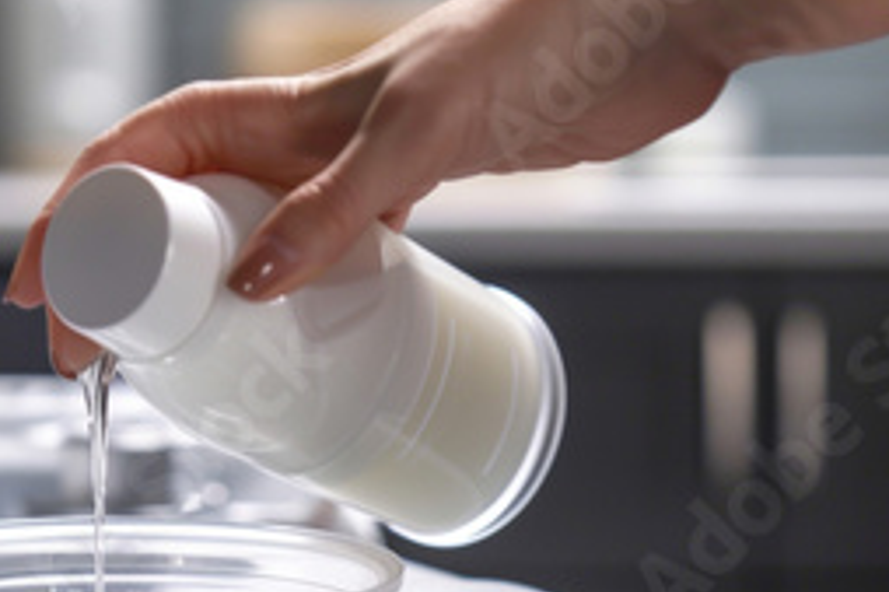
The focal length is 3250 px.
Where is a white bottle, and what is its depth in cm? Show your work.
Position in the image: (316, 355)
Opposite edges: (50, 229), (547, 460)
Size in pixels = sqrt((547 - 50)^2 + (460 - 229)^2) = 548 px
True size ≈ 14.6 cm
Distance from the camera = focal length * true size / size in pixels = 3250 * 14.6 / 548 = 86.6 cm
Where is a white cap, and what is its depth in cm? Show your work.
Position in the image: (134, 260)
Opposite edges: (131, 355), (138, 166)
Size in pixels = sqrt((138 - 131)^2 + (355 - 166)^2) = 189 px
True size ≈ 4.6 cm
Distance from the camera = focal length * true size / size in pixels = 3250 * 4.6 / 189 = 79.1 cm
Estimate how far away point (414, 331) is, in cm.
87.5
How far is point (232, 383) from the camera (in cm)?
84.4
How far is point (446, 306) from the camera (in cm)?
89.0
